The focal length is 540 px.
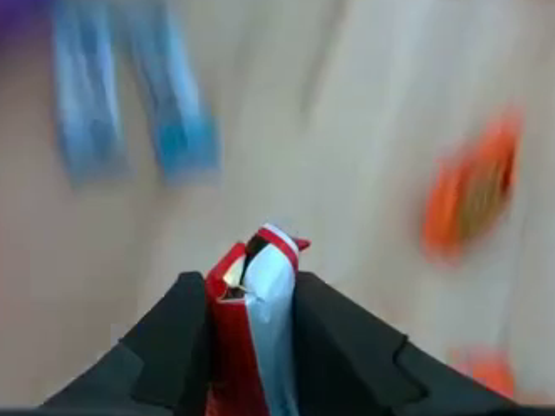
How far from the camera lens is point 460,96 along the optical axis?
1.109 feet

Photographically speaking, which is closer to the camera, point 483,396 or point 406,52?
point 483,396

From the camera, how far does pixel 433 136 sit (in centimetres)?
32.6

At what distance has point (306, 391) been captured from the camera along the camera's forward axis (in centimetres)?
8.4

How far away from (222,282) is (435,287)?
0.745 ft

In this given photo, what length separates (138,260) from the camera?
26.9 centimetres

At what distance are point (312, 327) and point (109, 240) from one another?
205mm

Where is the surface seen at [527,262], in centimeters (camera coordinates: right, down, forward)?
(13.3, 2.9, 31.6)

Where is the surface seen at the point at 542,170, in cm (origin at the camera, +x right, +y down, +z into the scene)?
(14.9, -2.2, 33.5)

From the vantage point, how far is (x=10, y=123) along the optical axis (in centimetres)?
27.4

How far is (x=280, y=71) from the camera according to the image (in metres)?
0.317

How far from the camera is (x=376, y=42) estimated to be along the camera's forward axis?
33.7 centimetres

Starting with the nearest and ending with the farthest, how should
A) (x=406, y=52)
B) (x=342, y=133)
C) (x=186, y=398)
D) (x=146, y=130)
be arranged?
(x=186, y=398)
(x=146, y=130)
(x=342, y=133)
(x=406, y=52)

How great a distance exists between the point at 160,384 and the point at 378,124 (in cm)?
27.7

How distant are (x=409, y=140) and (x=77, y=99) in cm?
18.6

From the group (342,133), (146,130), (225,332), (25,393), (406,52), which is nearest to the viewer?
(225,332)

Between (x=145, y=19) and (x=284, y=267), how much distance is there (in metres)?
0.254

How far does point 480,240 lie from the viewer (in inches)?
12.29

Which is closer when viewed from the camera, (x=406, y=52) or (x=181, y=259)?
(x=181, y=259)

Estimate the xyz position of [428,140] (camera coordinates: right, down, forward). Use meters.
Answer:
(0.084, -0.039, 0.325)

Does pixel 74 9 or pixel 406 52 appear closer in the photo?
pixel 74 9

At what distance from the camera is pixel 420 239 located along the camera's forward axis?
30.5 cm

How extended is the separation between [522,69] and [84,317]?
0.294 m
